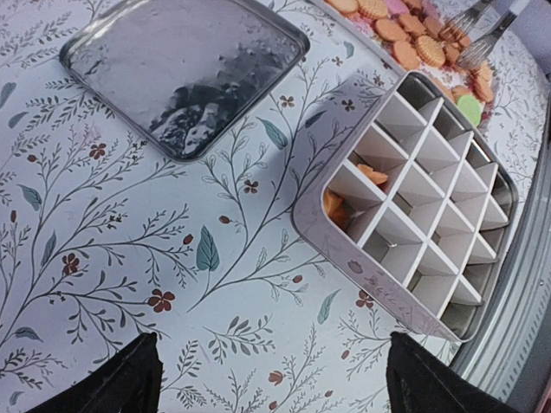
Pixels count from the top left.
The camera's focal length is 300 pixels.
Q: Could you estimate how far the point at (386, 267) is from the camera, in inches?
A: 8.6 inches
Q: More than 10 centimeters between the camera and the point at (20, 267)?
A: Yes
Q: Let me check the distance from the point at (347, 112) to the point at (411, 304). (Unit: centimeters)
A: 18.0 centimeters
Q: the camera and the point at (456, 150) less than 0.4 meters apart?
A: Yes
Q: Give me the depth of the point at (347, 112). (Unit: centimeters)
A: 26.6 centimeters
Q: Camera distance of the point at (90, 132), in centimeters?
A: 20.3 centimeters
